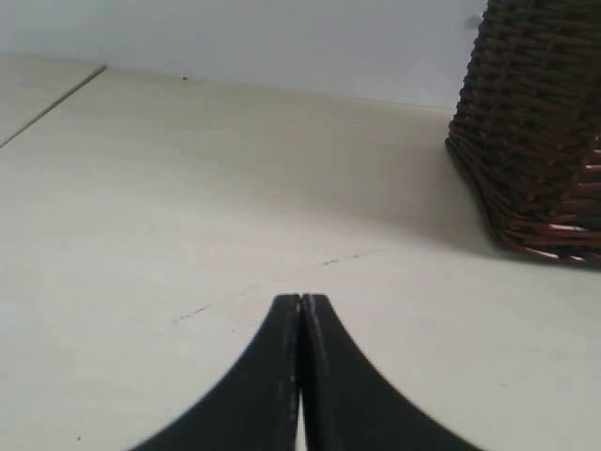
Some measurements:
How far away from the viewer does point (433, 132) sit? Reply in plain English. The distance between the lens and point (433, 132) is 59.7 centimetres.
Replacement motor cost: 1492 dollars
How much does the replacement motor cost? 1492 dollars
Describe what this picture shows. A pale, lightly marked surface is seen from above a dark pointed gripper, with part of a dark brown woven object at the upper right.
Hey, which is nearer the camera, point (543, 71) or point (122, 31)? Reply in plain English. In the comparison between point (543, 71) and point (122, 31), the closer to the camera is point (543, 71).
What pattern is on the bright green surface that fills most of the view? The surface is pale off-white, not green.
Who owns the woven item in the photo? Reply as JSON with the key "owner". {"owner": "can't tell from the photo"}
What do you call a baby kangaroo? A joey
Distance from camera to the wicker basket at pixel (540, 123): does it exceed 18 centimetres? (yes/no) yes
